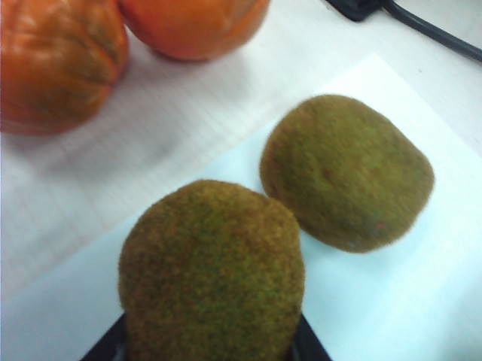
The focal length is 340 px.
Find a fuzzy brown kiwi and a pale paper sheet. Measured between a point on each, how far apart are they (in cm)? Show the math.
Fuzzy brown kiwi: at (212, 274), depth ~ 8.0 cm
Pale paper sheet: at (422, 301), depth ~ 16.2 cm
Offset across the image ~ 9.8 cm
Depth offset = 16.2 - 8.0 = 8.2 cm
Distance = sqrt(offset across the image**2 + depth offset**2) = sqrt(9.8**2 + 8.2**2) = 12.8 cm
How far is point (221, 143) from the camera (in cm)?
17.4
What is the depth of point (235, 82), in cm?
18.9
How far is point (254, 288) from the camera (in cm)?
8.0
